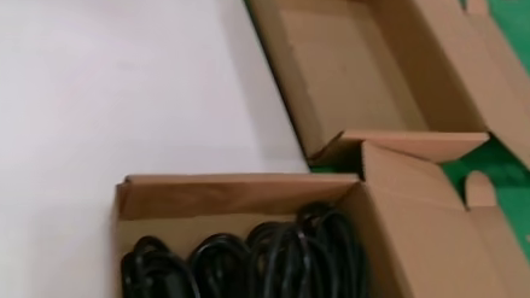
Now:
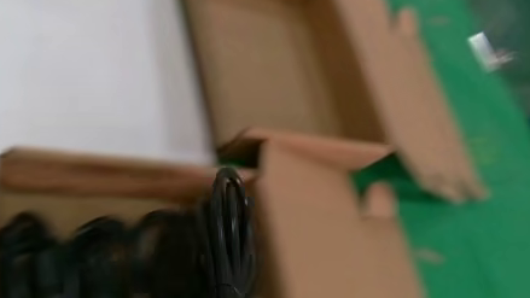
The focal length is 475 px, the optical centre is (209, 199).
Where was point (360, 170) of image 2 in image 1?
[455, 161]
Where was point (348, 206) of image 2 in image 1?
[450, 200]
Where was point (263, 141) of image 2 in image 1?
[358, 144]
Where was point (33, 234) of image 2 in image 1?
[155, 258]
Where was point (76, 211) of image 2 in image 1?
[188, 232]
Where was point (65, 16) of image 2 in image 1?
[149, 44]
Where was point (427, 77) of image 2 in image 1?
[506, 57]
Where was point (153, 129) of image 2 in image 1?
[246, 144]
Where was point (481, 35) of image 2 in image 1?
out of view
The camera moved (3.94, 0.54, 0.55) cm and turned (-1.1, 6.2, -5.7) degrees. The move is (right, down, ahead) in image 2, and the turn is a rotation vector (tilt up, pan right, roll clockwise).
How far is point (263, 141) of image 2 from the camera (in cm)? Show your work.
Same point in image 1: (358, 144)
Lens distortion: small
Corrected for the turn = (358, 144) rotated by (1.1, -6.2, 5.7) degrees = (309, 149)
Shift in x = 309 - 263 = 46 px
Pixels from centre = 309 - 209 = 100 px
Depth = (focal length · move right - pixels from centre · move ahead) / shift = (475 · 3.94 - 100 · 0.55) / 46 = (1871.5 - 55) / 46 = 1816.5 / 46 = 39.5 cm
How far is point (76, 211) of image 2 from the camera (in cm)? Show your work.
Same point in image 1: (188, 232)
Lens distortion: small
Corrected for the turn = (188, 232) rotated by (1.1, -6.2, 5.7) degrees = (133, 218)
Shift in x = 133 - 76 = 57 px
Pixels from centre = 133 - 209 = -76 px
Depth = (focal length · move right - pixels from centre · move ahead) / shift = (475 · 3.94 - (-76) · 0.55) / 57 = (1871.5 - (-41.8)) / 57 = 1913.3 / 57 = 33.6 cm
